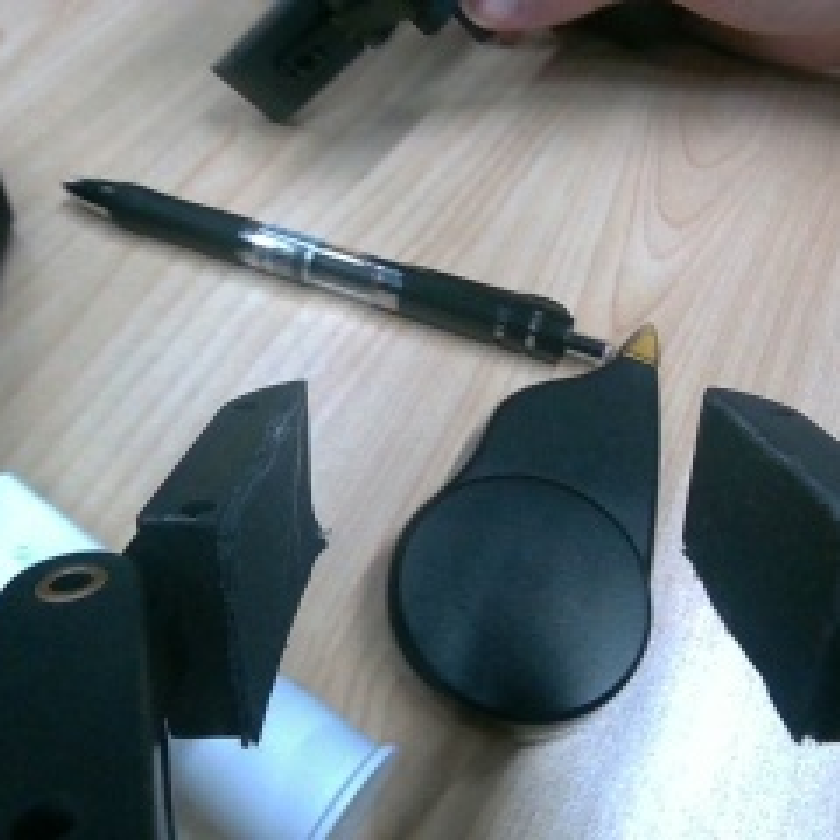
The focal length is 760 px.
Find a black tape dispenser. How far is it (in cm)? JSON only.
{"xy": [519, 589], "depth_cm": 13.9}
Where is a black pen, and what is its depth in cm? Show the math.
Pixel: (523, 323)
Edge pixels: (75, 195), (610, 348)
Size in pixels = √((610 − 75)² + (348 − 195)²) = 556 px
Real size ≈ 14.3 cm
Depth = focal length × real size ÷ size in pixels = 760 × 14.3 ÷ 556 = 19.5 cm
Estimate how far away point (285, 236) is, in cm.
19.1
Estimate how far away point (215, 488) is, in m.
0.079
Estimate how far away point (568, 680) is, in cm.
13.3
